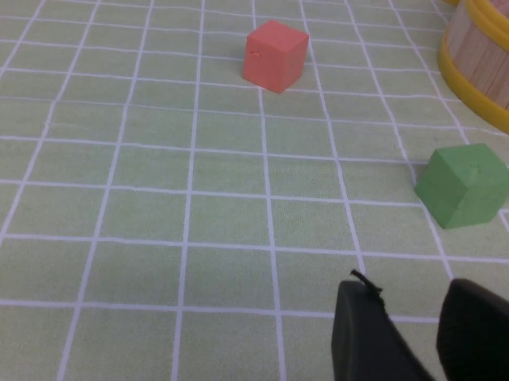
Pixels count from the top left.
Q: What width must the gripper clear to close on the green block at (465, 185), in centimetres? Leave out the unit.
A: 5.0
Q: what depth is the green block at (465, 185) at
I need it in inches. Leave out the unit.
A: 10.3
